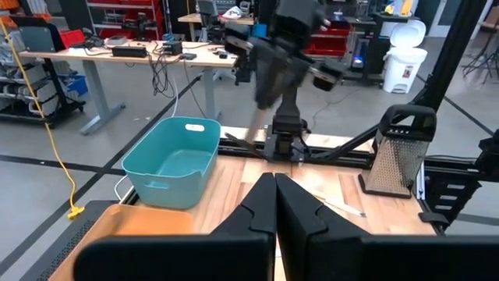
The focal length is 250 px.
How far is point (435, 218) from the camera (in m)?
0.598
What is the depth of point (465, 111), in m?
3.087
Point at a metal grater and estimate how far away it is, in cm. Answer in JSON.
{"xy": [402, 140], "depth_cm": 59.8}
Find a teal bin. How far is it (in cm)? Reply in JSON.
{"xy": [168, 163], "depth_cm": 76.6}
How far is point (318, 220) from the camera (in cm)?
6.5
